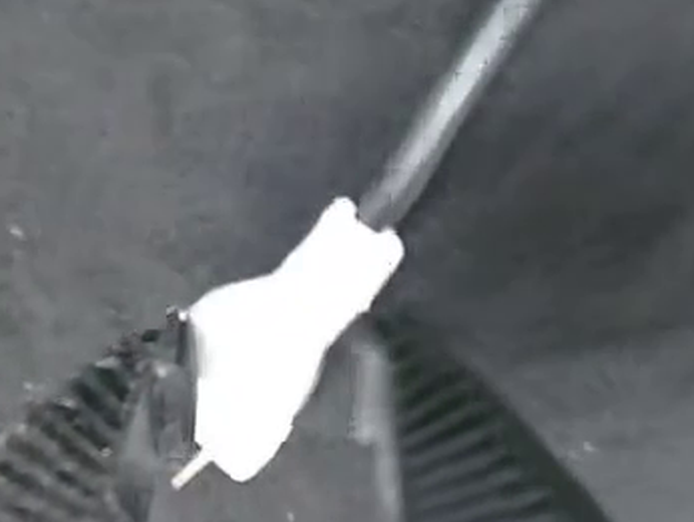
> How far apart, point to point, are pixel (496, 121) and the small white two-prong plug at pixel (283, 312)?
about 35 mm
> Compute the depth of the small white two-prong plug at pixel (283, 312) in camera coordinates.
about 116 mm
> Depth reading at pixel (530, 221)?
about 116 mm
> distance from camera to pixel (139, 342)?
about 116 mm
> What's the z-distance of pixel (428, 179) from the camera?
about 112 mm
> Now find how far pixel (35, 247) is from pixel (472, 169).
about 57 mm
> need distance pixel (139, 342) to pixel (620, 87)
about 66 mm
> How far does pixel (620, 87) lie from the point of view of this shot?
about 105 mm
